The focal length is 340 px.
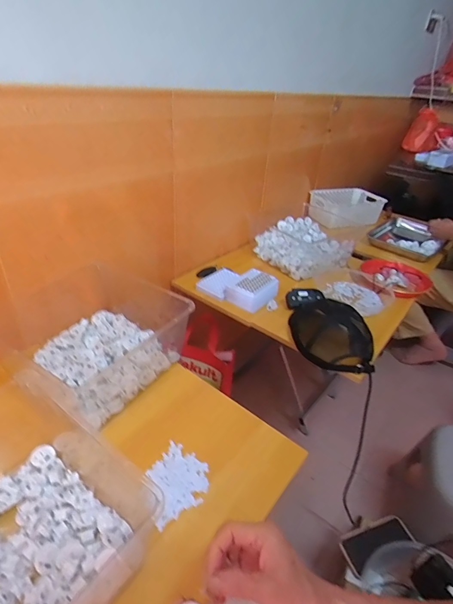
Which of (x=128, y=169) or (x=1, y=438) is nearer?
(x=1, y=438)

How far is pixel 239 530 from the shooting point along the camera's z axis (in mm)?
325

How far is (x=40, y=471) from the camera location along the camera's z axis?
516mm

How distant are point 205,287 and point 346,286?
1.504 feet

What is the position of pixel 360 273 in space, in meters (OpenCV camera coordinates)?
(0.444, -0.093, 1.136)

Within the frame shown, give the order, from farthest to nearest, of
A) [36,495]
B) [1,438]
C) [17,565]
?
[1,438], [36,495], [17,565]

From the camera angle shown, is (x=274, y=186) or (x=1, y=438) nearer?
(x=1, y=438)

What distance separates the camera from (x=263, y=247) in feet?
4.020

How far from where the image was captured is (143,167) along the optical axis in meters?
0.834

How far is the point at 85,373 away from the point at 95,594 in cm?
36.2

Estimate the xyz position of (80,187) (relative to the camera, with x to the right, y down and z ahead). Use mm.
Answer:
(-317, -248, 744)

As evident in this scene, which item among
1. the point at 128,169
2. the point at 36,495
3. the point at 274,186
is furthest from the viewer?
the point at 274,186

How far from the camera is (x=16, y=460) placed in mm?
553

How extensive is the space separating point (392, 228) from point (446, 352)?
61.0cm

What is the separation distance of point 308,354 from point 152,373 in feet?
1.205

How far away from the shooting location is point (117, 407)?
2.080ft

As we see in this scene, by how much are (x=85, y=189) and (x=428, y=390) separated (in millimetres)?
1469

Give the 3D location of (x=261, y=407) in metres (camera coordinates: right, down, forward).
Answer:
(0.132, 0.394, 1.273)

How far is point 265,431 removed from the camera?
0.641 m

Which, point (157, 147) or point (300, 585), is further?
point (157, 147)

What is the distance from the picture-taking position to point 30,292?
2.386 ft

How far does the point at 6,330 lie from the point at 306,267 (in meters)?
0.829

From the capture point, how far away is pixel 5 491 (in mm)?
488
